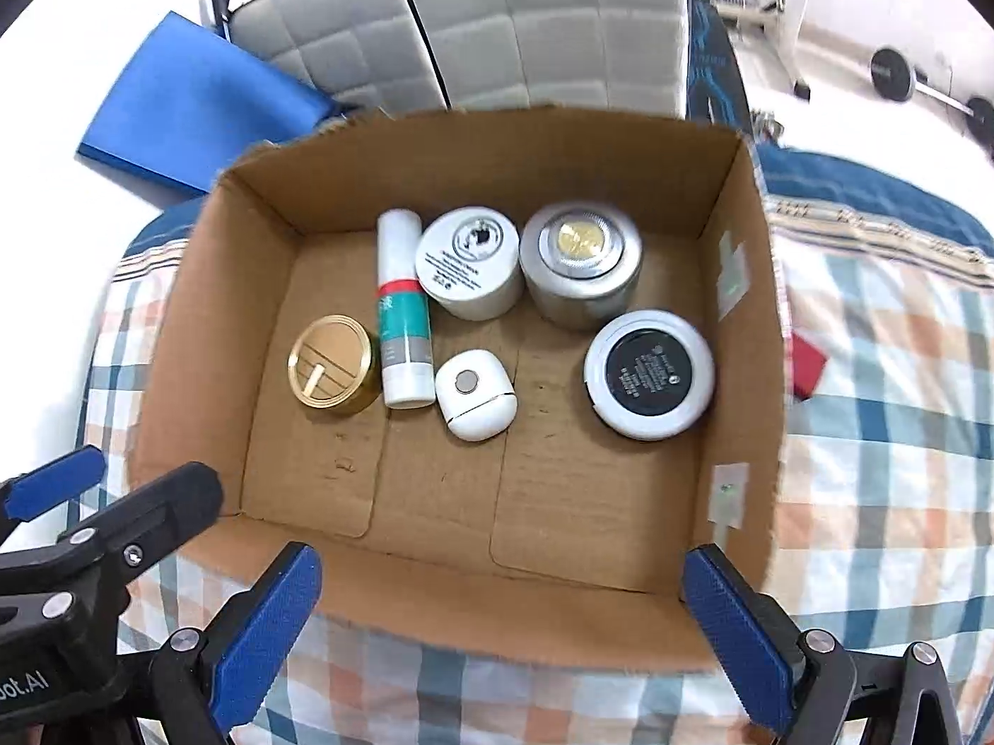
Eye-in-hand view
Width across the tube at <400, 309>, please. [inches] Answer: 1.3 in
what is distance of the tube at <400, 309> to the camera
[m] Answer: 0.261 m
